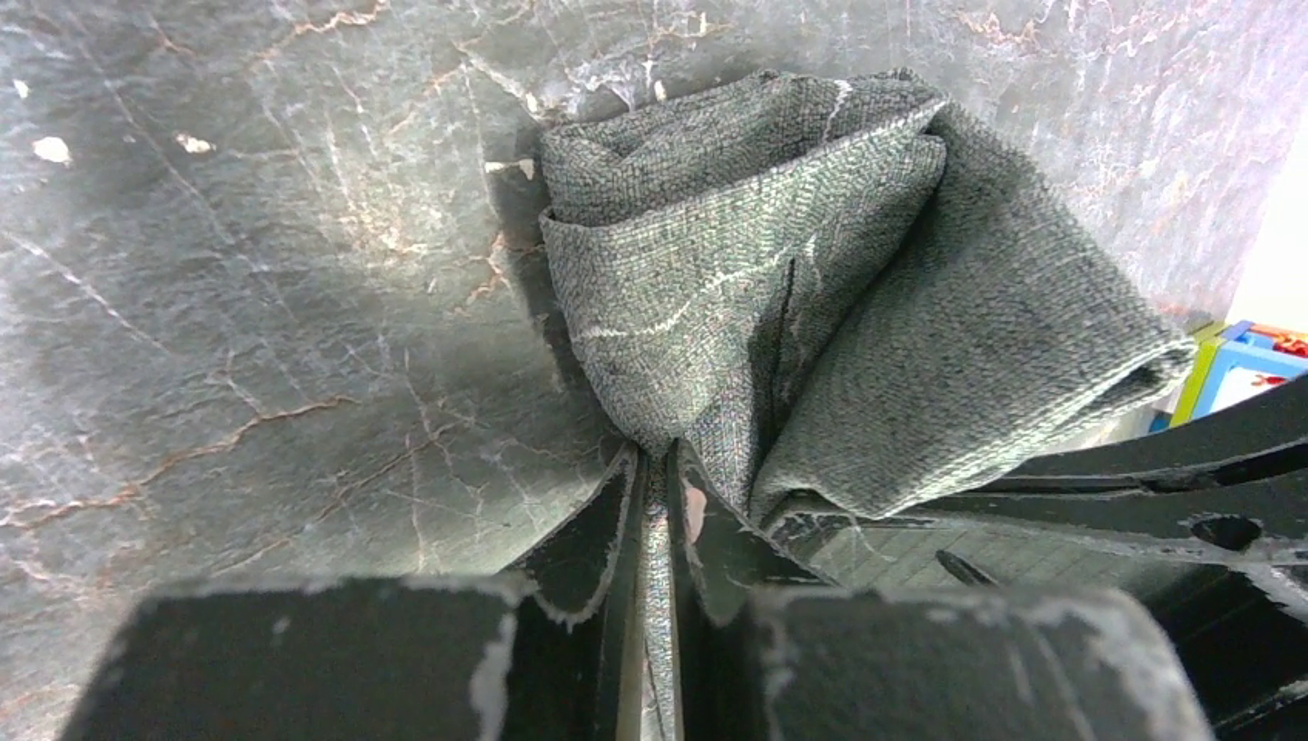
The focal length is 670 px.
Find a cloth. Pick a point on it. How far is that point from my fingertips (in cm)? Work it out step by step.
Where the fingertips would meet: at (655, 456), depth: about 14.9 cm
Cloth: at (856, 315), depth: about 14.1 cm
Forward = object depth - fingertip depth = 14.1 - 14.9 = -0.8 cm
Right of the fingertips: about 4.3 cm
Down from the fingertips: about -3.1 cm
Straight-line distance = sqrt(forward^2 + right^2 + down^2) = sqrt((-0.8)^2 + 4.3^2 + (-3.1)^2) = 5.4 cm
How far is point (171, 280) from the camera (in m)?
0.087
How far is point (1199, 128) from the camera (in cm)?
34.3
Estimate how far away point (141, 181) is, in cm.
8.2
